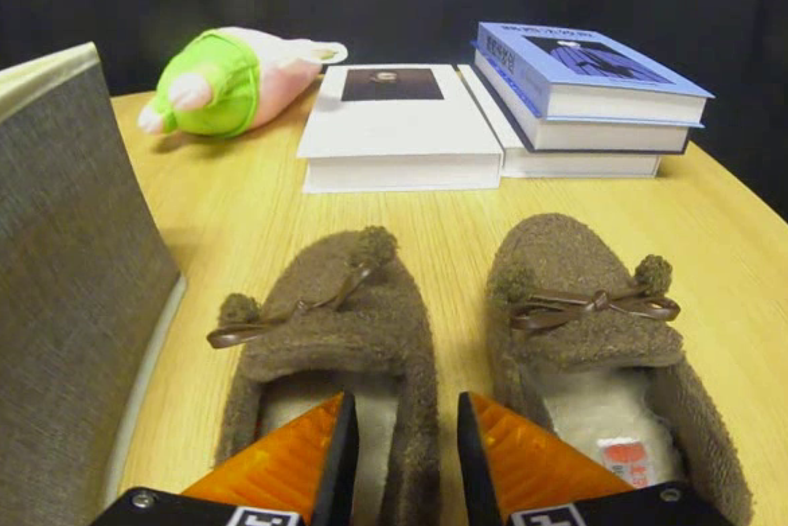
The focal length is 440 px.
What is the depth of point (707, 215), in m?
0.324
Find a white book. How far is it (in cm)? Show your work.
Location: (393, 136)
Endpoints: (305, 129), (488, 125)
Apparent size = √((488 − 305)² + (129 − 125)²) = 183 px
True size ≈ 16.2 cm
Distance from the camera = focal length × true size ÷ apparent size = 440 × 16.2 ÷ 183 = 39.0 cm
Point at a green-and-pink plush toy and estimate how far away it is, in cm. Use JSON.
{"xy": [238, 71], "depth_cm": 35.8}
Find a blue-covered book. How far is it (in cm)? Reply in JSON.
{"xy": [585, 78], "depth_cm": 30.6}
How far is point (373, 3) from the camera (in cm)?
61.6
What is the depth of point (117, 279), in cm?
17.9
